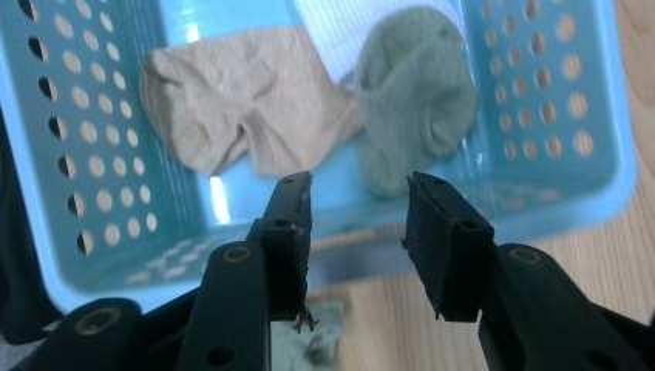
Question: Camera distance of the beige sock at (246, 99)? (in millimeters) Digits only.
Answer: 185

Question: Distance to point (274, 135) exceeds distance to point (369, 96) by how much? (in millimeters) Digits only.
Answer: 50

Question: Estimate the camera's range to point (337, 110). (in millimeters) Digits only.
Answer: 185

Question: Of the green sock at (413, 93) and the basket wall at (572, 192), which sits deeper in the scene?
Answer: green sock

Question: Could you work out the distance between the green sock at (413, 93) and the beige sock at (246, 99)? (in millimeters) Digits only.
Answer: 90

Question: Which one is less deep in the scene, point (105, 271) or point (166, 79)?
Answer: point (105, 271)

